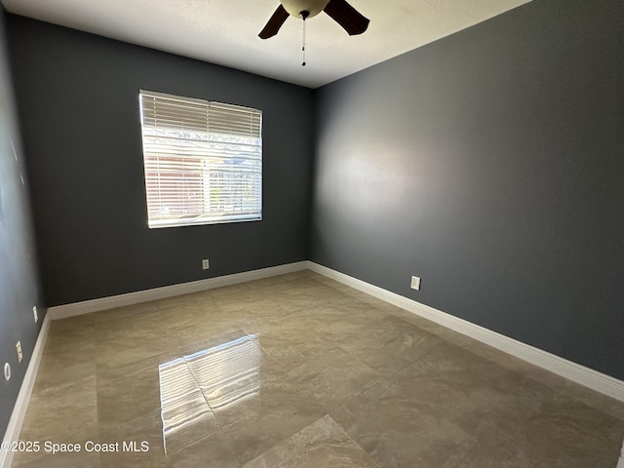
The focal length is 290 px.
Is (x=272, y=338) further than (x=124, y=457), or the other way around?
(x=272, y=338)

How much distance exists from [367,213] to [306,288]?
1.20m

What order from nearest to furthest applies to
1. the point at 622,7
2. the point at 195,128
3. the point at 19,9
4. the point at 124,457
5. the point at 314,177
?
the point at 124,457 < the point at 622,7 < the point at 19,9 < the point at 195,128 < the point at 314,177

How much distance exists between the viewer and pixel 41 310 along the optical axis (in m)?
2.38

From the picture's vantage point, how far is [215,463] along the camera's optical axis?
4.40 feet

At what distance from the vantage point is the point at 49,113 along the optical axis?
2457 millimetres

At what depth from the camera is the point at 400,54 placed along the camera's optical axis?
287 centimetres

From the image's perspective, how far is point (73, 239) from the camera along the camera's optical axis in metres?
2.69

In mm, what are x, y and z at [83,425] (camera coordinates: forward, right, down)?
(1536, -1223, 1025)

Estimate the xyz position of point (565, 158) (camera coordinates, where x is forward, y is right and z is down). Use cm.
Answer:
(194, 171, -51)

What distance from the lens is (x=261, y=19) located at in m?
2.25

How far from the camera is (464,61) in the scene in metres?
2.41

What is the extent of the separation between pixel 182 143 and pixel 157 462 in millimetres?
2811

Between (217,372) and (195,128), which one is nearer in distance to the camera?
(217,372)

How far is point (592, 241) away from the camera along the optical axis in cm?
187

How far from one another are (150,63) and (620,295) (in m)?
4.22

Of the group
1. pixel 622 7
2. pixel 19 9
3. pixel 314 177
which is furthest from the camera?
pixel 314 177

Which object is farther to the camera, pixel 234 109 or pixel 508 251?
pixel 234 109

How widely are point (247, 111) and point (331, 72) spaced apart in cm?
111

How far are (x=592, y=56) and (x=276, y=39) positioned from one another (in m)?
2.31

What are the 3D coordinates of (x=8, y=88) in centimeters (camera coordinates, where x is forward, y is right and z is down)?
(204, -216, -104)

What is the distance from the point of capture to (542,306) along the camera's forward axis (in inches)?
82.9

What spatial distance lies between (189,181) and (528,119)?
125 inches
